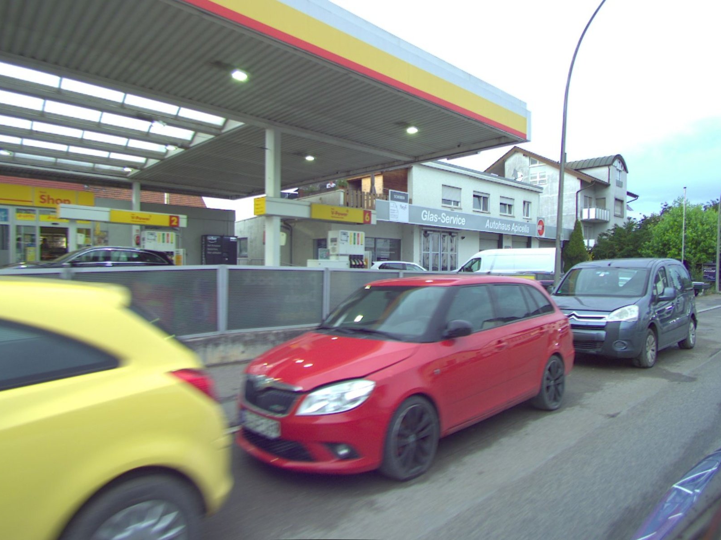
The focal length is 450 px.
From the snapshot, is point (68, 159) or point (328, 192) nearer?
point (68, 159)

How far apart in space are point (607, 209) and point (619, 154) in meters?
5.99

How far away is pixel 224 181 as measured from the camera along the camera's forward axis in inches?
839

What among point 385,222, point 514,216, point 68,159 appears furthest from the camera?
point 514,216

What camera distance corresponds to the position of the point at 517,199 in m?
32.9

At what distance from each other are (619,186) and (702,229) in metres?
10.2

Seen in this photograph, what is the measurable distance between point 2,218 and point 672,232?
4445 cm

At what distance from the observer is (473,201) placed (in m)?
29.0

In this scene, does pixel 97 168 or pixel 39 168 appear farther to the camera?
pixel 97 168

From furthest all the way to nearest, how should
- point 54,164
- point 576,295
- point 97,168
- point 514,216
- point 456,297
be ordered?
1. point 514,216
2. point 97,168
3. point 54,164
4. point 576,295
5. point 456,297

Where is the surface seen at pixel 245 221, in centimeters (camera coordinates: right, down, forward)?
(-727, -297, 2764)

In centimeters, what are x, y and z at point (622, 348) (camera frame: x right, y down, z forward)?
(389, 113, 698)

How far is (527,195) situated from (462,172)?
8.13 metres

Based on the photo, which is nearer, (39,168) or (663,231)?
(39,168)

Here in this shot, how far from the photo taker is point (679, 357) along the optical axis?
816cm

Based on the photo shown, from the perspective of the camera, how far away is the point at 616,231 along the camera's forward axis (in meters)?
42.3

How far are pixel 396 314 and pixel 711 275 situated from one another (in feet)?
135

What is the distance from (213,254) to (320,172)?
25.5 feet

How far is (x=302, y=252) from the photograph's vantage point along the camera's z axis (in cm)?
2358

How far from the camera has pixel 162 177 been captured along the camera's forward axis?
20.0 metres

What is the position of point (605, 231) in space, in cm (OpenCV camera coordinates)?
(2204, -338, 4214)

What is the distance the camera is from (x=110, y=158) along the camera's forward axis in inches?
685

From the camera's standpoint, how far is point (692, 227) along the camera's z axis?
36545mm
